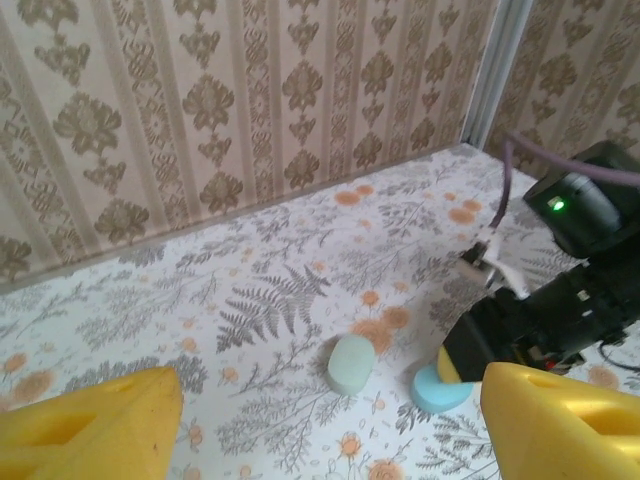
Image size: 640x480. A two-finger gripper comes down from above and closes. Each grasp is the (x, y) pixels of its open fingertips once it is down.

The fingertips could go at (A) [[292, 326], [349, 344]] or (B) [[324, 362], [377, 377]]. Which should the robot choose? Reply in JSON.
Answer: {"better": "B", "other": "finger_hits_object"}

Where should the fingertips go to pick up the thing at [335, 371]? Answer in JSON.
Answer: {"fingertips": [[320, 359], [381, 379]]}

